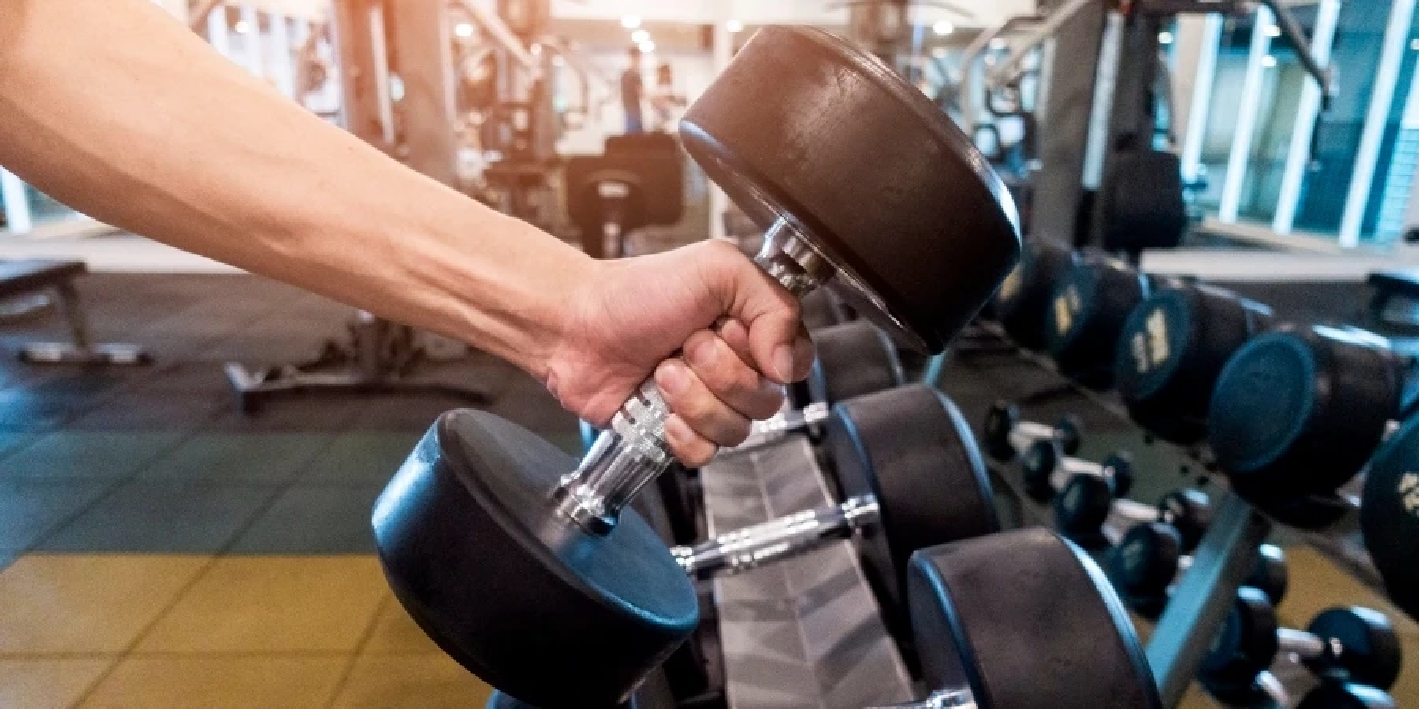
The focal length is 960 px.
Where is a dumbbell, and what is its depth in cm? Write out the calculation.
Pixel: (1310, 646)
Endpoints: (1208, 649), (1399, 645)
Apparent size = √((1399 − 1208)² + (649 − 645)²) = 191 px
Actual size ≈ 18.6 cm
Distance from the camera = focal length × actual size ÷ apparent size = 960 × 18.6 ÷ 191 = 93.5 cm
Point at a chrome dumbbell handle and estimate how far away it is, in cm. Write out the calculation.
Pixel: (648, 410)
Endpoints: (573, 520), (806, 240)
Apparent size = √((806 − 573)² + (520 − 240)²) = 364 px
Actual size ≈ 20.1 cm
Distance from the camera = focal length × actual size ÷ apparent size = 960 × 20.1 ÷ 364 = 53.0 cm
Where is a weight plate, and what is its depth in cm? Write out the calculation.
Pixel: (853, 147)
Endpoints: (730, 65), (989, 295)
Apparent size = √((989 − 730)² + (295 − 65)²) = 346 px
Actual size ≈ 16.1 cm
Distance from the camera = focal length × actual size ÷ apparent size = 960 × 16.1 ÷ 346 = 44.7 cm
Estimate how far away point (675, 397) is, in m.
0.525
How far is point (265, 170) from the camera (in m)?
0.484
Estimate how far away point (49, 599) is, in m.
1.140
